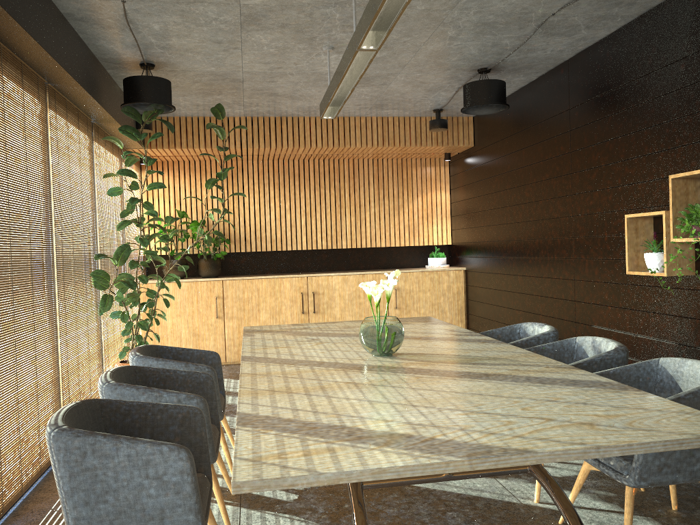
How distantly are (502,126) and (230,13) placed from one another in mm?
4302

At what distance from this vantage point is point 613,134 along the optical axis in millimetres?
5515

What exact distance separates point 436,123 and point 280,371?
18.4 feet

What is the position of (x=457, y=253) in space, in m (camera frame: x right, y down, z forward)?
(1.73, -0.14, 9.77)

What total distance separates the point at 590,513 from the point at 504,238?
475 cm

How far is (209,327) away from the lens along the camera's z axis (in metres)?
8.80

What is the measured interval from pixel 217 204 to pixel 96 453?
739 centimetres

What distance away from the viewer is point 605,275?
573 centimetres

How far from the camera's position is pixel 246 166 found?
9458 mm

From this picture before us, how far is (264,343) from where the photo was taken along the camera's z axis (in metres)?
4.59

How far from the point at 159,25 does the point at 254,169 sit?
15.0ft

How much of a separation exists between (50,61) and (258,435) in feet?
11.6

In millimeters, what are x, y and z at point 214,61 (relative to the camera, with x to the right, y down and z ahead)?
(-1317, -1957, 5914)

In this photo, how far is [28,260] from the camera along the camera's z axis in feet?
14.4

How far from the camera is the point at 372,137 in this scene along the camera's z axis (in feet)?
28.3

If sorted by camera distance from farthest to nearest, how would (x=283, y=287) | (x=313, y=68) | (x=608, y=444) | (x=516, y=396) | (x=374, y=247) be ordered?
(x=374, y=247) > (x=283, y=287) > (x=313, y=68) > (x=516, y=396) > (x=608, y=444)

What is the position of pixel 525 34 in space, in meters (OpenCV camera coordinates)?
(1.58, -2.05, 5.46)

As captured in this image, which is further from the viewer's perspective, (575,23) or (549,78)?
(549,78)

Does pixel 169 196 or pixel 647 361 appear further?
pixel 169 196

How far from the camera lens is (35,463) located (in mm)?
4359

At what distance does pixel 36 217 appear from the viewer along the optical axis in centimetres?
459

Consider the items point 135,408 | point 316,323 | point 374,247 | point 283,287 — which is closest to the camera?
point 135,408
